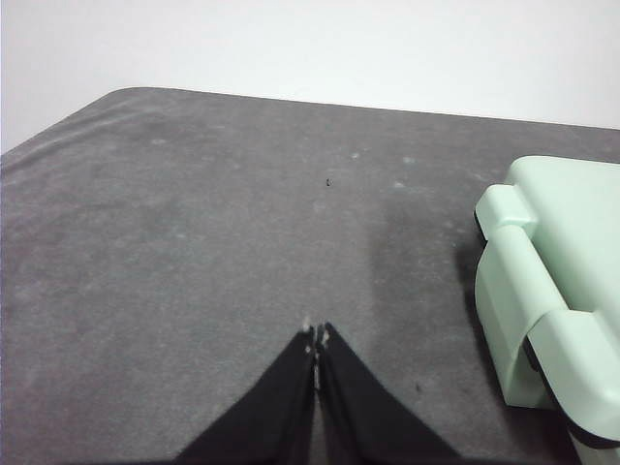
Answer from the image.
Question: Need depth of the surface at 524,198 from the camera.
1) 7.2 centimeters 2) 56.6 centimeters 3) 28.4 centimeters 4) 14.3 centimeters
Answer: 3

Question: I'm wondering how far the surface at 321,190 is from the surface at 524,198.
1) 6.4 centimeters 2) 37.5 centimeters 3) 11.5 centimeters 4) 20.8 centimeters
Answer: 4

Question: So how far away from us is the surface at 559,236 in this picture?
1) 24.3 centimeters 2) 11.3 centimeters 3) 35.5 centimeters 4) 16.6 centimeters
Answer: 1

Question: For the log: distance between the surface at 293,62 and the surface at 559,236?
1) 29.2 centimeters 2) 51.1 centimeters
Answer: 2

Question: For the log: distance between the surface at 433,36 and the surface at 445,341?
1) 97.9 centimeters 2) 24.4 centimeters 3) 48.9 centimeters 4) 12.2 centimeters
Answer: 3

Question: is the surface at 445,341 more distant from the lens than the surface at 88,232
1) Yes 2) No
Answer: 2

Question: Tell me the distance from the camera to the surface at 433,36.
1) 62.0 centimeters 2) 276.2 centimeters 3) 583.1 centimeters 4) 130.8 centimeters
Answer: 1

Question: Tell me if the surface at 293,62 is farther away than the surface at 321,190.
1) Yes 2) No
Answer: 1

